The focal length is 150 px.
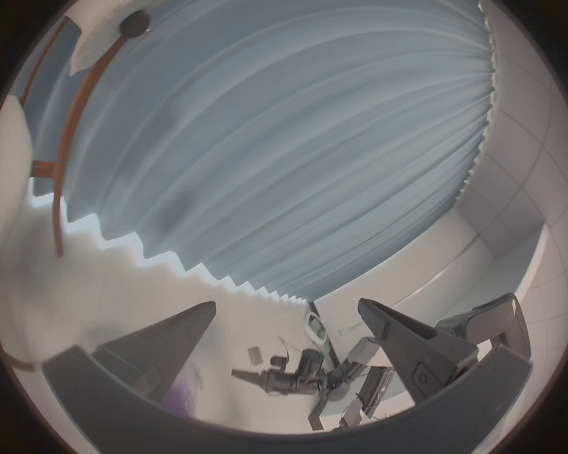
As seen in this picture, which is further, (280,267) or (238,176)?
(280,267)

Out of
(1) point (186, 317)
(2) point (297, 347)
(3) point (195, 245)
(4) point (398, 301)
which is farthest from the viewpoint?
(4) point (398, 301)

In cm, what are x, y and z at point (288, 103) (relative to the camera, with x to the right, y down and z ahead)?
(1.2, -34.7, 35.3)

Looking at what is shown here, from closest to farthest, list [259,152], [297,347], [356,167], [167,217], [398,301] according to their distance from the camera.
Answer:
[259,152] < [167,217] < [356,167] < [297,347] < [398,301]

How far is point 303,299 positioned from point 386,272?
1.17 metres

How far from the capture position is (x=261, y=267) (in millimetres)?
894

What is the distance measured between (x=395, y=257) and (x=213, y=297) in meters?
2.14

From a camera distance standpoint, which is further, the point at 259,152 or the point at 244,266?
the point at 244,266

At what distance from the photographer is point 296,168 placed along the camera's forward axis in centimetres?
53.8

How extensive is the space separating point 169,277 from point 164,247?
15.7 cm

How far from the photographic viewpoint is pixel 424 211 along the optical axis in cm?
111.7

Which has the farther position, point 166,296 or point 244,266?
point 244,266

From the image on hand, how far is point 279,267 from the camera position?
38.55 inches

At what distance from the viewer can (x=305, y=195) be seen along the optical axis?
56.0cm

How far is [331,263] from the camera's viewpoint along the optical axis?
46.71 inches

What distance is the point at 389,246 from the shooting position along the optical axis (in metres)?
1.43

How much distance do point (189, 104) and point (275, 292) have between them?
152.5 centimetres

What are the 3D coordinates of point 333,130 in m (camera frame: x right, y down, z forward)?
(0.165, -0.325, 0.441)

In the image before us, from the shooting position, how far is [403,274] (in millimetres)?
1636

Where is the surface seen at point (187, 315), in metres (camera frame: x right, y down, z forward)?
(-0.049, 0.044, 0.062)

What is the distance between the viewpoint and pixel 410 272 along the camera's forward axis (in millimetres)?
1603

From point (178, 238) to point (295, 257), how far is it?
0.66m

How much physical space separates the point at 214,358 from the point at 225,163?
0.84 m
